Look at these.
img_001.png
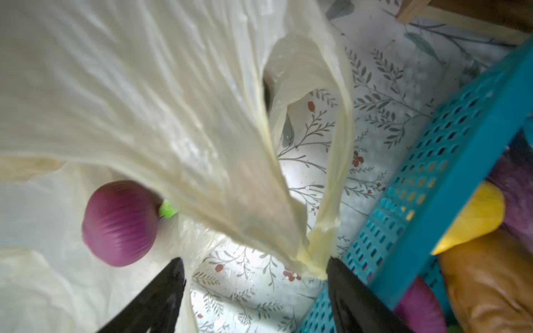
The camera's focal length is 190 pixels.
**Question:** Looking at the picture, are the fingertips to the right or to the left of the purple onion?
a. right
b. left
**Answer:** a. right

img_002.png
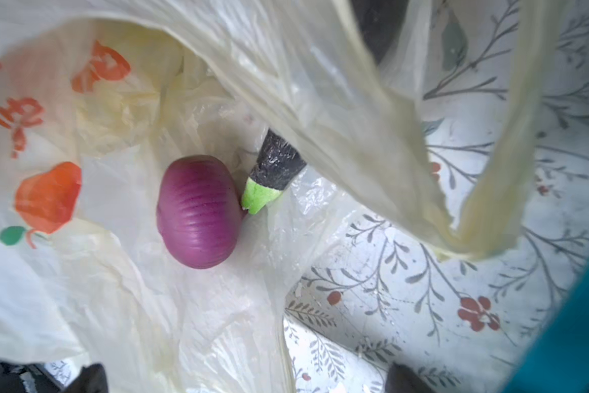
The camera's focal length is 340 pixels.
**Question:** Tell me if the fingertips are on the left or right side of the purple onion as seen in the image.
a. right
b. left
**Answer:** a. right

